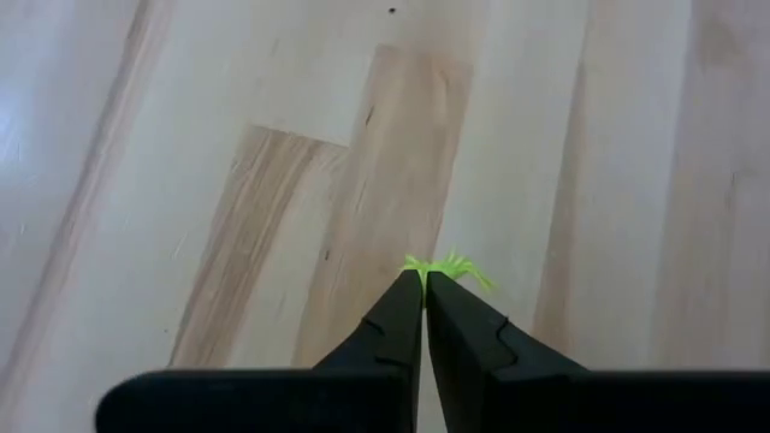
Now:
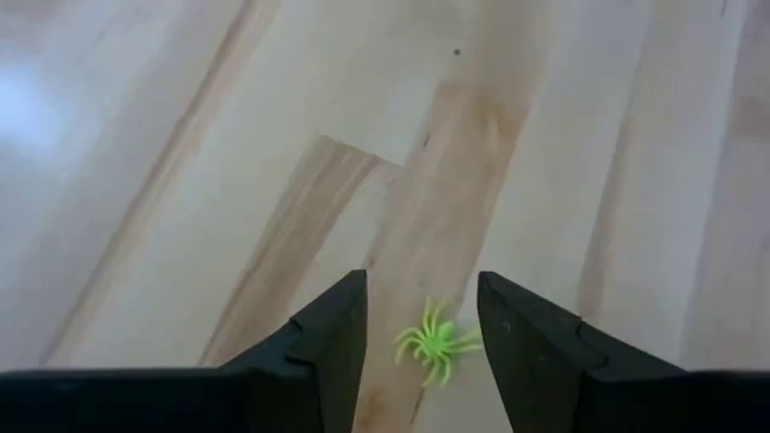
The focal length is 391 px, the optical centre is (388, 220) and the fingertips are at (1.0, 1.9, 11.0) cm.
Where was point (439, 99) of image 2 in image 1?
[378, 67]
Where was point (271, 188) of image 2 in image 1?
[208, 190]
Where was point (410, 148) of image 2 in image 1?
[353, 125]
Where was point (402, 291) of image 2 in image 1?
[364, 278]
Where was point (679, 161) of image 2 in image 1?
[641, 102]
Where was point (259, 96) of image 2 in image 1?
[179, 90]
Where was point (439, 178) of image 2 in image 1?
[388, 153]
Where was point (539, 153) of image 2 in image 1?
[493, 110]
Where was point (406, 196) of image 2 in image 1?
[354, 178]
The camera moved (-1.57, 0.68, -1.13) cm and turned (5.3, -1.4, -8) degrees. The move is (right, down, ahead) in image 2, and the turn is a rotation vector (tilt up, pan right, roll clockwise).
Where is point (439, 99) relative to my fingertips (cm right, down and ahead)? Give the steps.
Match in image 1: (378, 67)
Lens distortion: small
Without the rotation = (378, 67) rotated by (-5.3, 1.4, 8) degrees = (406, 108)
Disparity in x = 406 - 439 = -33 px
Pixels from centre = 406 - 388 = 18 px
Depth = (focal length × move right - pixels from centre × move ahead) / disparity = (391 × (-1.57) - 18 × (-1.13)) / (-33) = (-613.87 - (-20.34)) / (-33) = -593.53 / (-33) = 18.0 cm
Right of the camera = (x - centre x) × depth / focal length = (439 - 388) × 18.0 / 391 = 2.3 cm
Down from the camera = (y - centre y) × depth / focal length = (99 - 220) × 18.0 / 391 = -5.6 cm
Offset = (right, down, depth) - fingertips = (2.3, -5.6, 18.0) - (1.0, 1.9, 11.0) = (1.3, -7.5, 7.0) cm
Is that point where the fingertips would close? no
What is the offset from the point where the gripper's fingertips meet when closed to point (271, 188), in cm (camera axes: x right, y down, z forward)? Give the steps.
Match in image 1: (208, 190)
Lens distortion: small
Without the rotation = (208, 190) rotated by (-5.3, 1.4, 8) degrees = (224, 203)
Disparity in x = 224 - 271 = -47 px
Pixels from centre = 224 - 388 = -164 px
Depth = (focal length × move right - pixels from centre × move ahead) / disparity = (391 × (-1.57) - (-164) × (-1.13)) / (-47) = (-613.87 - 185.32) / (-47) = -799.19 / (-47) = 17.0 cm
Right of the camera = (x - centre x) × depth / focal length = (271 - 388) × 17.0 / 391 = -5.1 cm
Down from the camera = (y - centre y) × depth / focal length = (188 - 220) × 17.0 / 391 = -1.4 cm
Offset = (right, down, depth) - fingertips = (-5.1, -1.4, 17.0) - (1.0, 1.9, 11.0) = (-6.1, -3.3, 6.0) cm
Is that point where the fingertips would close? no
